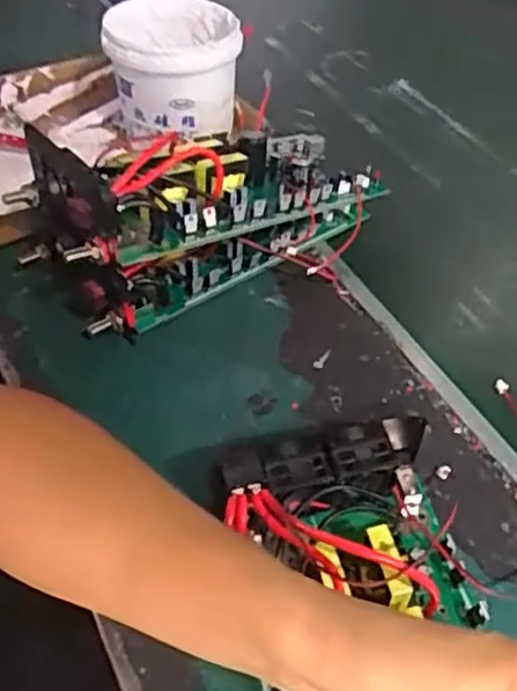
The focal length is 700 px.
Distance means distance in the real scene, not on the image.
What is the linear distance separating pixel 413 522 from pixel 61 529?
0.688 feet

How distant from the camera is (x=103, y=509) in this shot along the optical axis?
334mm

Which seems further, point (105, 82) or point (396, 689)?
point (105, 82)

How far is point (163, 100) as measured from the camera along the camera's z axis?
660mm

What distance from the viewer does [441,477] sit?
45.8 cm

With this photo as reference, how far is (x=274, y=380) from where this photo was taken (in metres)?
0.521

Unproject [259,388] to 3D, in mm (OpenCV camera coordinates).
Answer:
(2, 32, 517)

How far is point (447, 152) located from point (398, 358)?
0.347 meters

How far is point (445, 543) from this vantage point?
0.403 m

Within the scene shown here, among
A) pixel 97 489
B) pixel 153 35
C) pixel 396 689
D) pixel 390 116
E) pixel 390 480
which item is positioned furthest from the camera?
pixel 390 116

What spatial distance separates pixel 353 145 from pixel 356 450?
47.0 cm

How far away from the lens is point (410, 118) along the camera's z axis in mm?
823

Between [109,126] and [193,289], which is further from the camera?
[109,126]

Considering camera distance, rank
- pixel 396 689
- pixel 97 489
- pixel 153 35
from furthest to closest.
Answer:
pixel 153 35 > pixel 97 489 > pixel 396 689

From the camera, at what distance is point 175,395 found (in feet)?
1.745

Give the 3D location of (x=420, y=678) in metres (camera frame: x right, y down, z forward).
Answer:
(0.059, 0.121, 0.248)

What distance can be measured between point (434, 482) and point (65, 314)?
0.325 m

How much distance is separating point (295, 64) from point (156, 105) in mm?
315

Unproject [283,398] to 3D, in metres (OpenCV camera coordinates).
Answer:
(0.019, 0.038, 0.505)

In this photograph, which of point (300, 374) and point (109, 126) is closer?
point (300, 374)

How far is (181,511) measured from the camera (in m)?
0.328

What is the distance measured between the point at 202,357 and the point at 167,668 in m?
0.230

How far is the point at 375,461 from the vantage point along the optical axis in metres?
0.416
